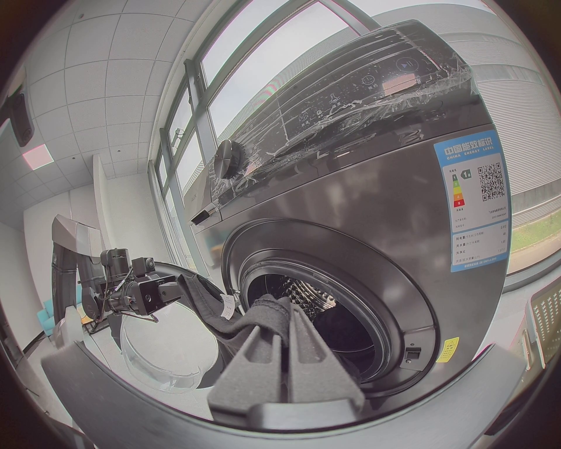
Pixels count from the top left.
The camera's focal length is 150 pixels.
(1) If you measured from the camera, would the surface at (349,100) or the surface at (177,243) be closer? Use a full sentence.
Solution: The nearer to the camera, of the surface at (349,100) and the surface at (177,243), is the surface at (349,100).
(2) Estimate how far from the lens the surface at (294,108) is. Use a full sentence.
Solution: The z-distance from the camera to the surface at (294,108) is 13.4 cm.
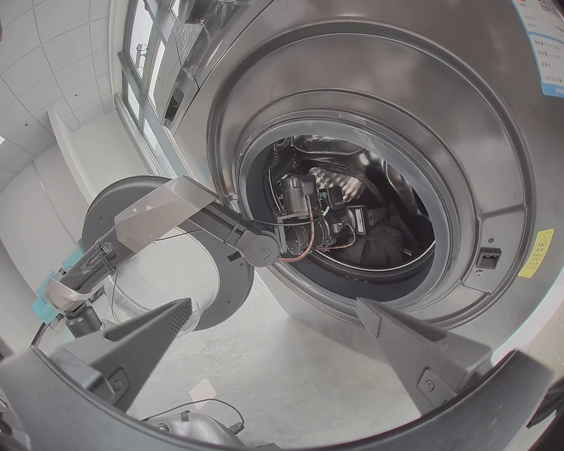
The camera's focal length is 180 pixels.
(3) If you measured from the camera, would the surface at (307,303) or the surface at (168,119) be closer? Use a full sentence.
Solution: The nearer to the camera, of the surface at (307,303) and the surface at (168,119), is the surface at (168,119).
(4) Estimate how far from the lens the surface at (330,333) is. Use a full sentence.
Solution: The z-distance from the camera to the surface at (330,333) is 48.0 cm.
